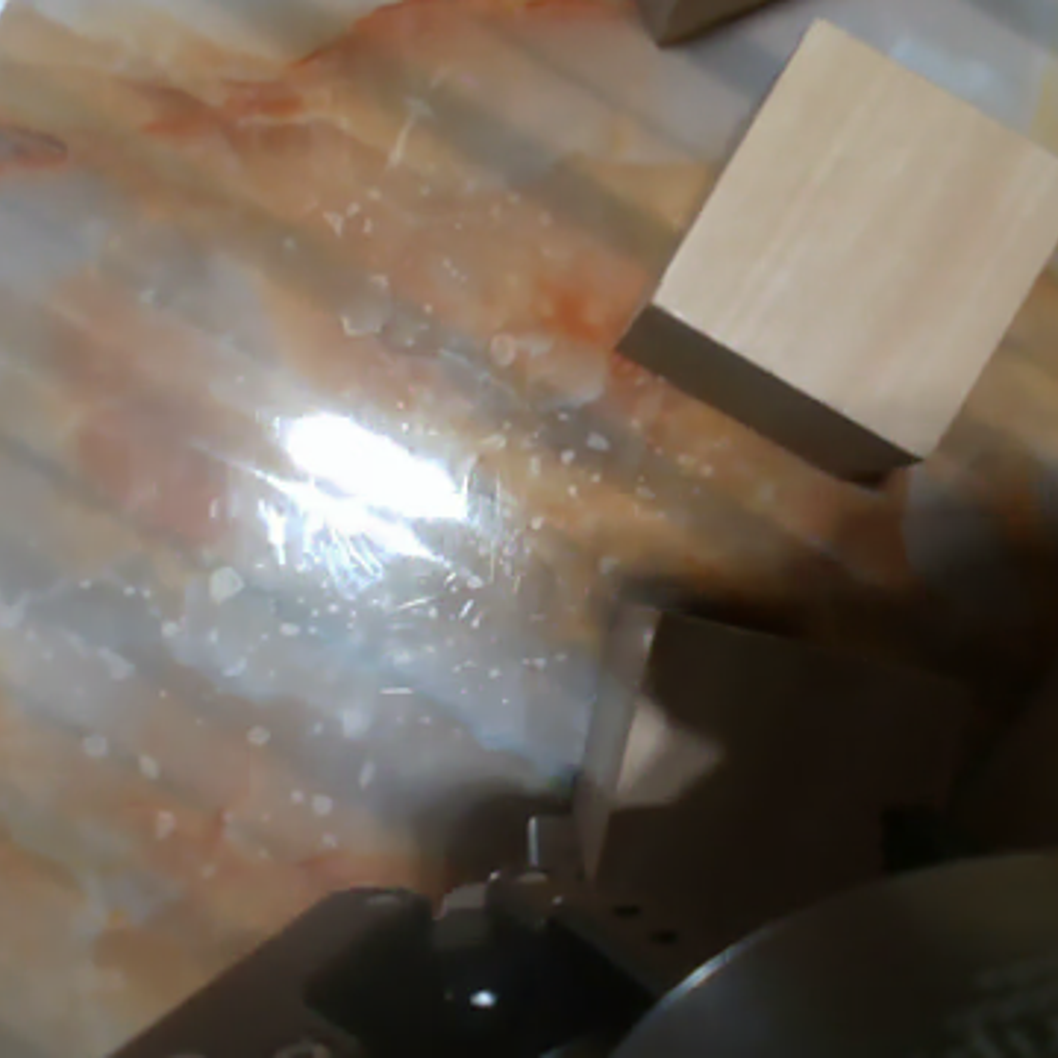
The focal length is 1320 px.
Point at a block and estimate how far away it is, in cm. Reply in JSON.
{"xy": [865, 248], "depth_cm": 24.2}
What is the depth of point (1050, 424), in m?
0.302
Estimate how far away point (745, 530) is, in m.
0.299
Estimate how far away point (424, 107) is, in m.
0.299
